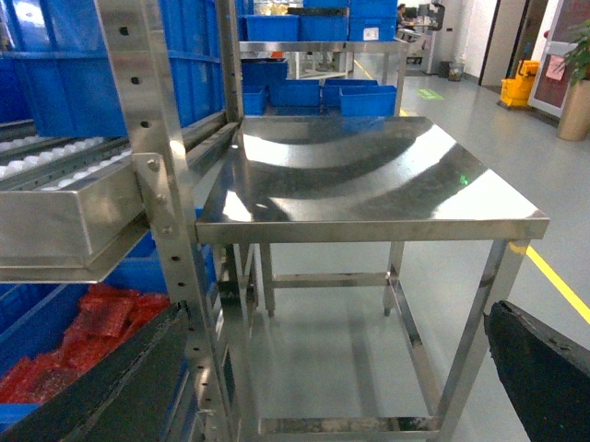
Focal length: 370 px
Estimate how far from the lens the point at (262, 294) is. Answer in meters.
1.555 m
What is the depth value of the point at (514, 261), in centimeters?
60.5 cm
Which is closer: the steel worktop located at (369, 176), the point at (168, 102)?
the point at (168, 102)
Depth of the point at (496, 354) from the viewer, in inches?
3.7 in
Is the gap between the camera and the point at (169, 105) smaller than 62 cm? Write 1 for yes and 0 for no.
1
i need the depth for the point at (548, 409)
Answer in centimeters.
7.8 cm
